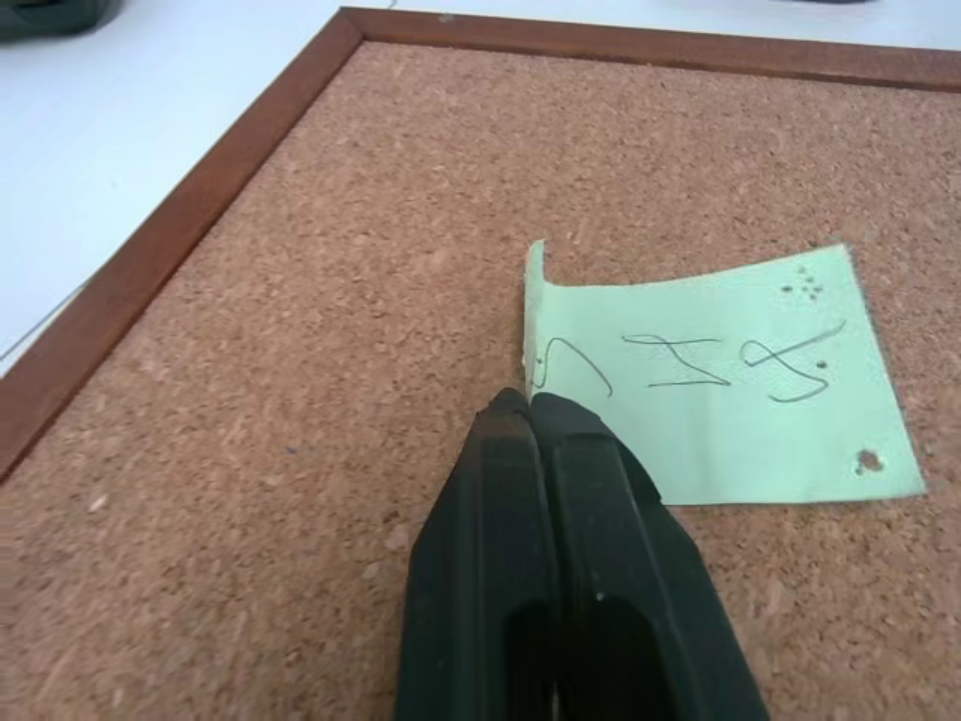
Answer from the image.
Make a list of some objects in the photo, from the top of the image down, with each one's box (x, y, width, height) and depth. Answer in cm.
- cork board: [5, 44, 956, 675]; 10.6 cm
- green paper note: [524, 242, 399, 263]; 11.3 cm

